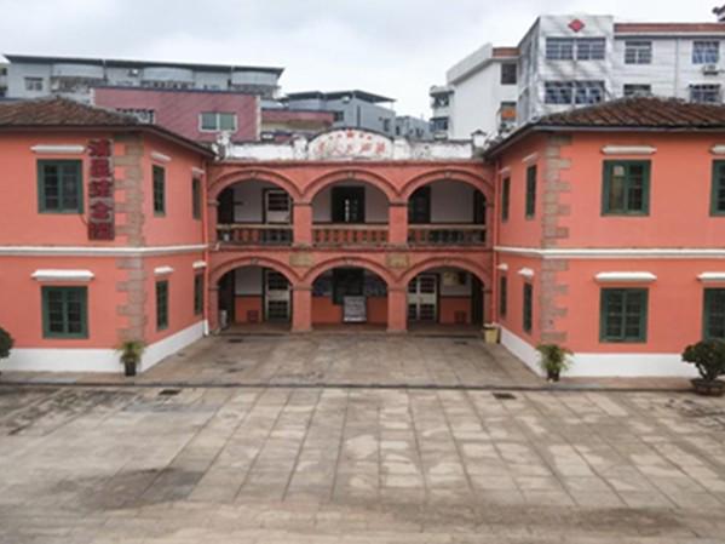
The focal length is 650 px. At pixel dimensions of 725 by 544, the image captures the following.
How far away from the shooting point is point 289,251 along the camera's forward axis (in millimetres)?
24582

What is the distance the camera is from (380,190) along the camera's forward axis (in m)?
26.4

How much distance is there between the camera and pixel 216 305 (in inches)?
977

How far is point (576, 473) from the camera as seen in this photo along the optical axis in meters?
11.2

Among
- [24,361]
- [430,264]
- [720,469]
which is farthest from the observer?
[430,264]

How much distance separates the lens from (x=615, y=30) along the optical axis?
42339mm

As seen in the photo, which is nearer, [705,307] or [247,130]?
[705,307]

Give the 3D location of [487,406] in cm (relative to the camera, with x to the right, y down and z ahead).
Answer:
(294, 318, 1536)

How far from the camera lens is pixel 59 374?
57.6 feet

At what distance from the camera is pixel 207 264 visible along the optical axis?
80.5 ft

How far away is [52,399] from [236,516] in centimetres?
842

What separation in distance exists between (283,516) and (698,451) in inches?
316

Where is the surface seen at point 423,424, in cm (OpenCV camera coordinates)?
(129, 327, 1389)

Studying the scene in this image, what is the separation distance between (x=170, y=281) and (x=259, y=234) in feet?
17.7

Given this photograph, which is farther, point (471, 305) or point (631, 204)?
point (471, 305)

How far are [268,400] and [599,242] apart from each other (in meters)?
9.82

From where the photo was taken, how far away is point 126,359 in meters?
17.5

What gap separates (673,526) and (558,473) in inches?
86.6

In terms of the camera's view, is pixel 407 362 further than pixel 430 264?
No

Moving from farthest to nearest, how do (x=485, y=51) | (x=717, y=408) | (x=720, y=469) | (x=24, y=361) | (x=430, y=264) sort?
(x=485, y=51), (x=430, y=264), (x=24, y=361), (x=717, y=408), (x=720, y=469)

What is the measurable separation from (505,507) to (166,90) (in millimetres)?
32801

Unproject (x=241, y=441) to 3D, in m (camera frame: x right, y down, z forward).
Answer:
(-2.38, 3.33, 12.63)

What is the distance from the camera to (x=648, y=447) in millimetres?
12492
